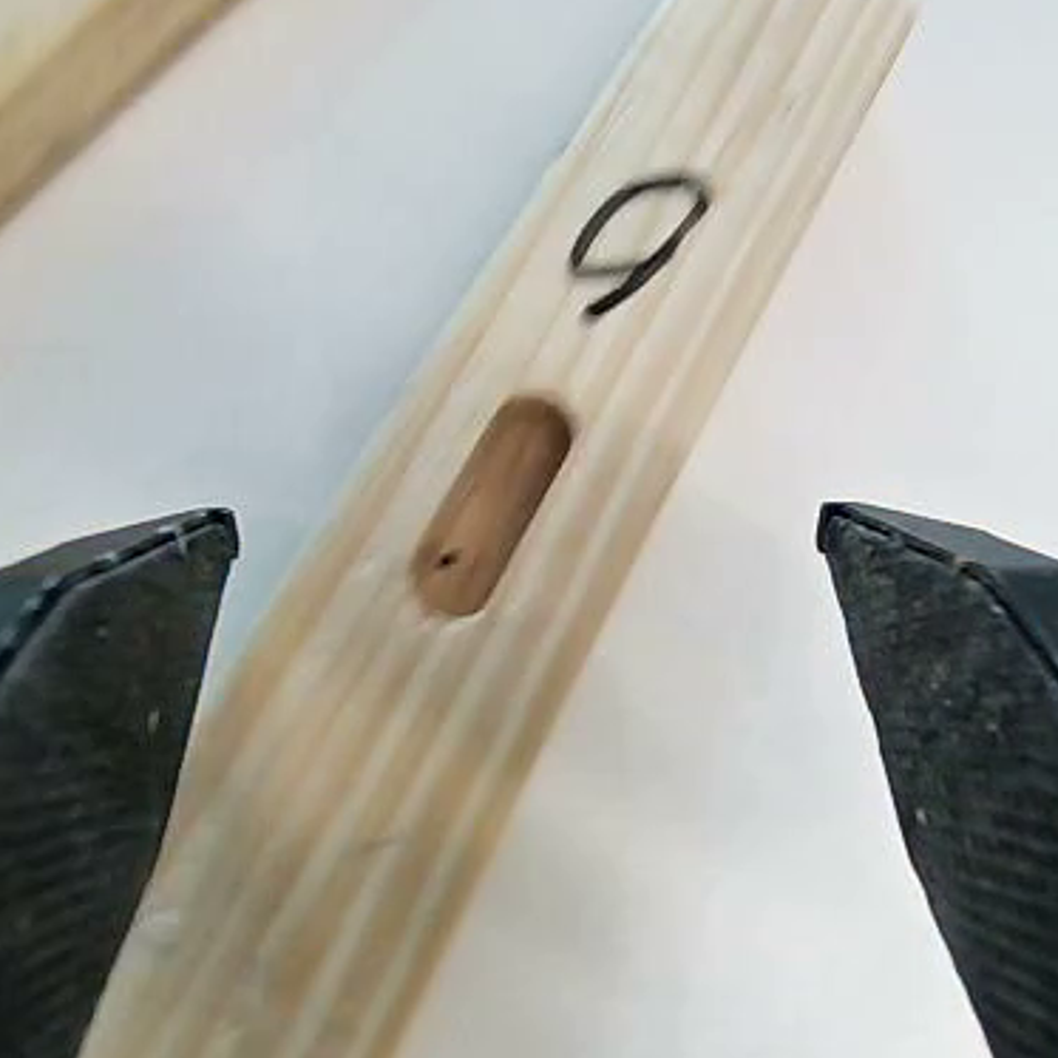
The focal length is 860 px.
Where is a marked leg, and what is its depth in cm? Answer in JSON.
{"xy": [727, 106], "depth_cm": 13.9}
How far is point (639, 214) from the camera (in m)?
0.131
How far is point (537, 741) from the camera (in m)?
0.107
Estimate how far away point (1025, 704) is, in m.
0.063
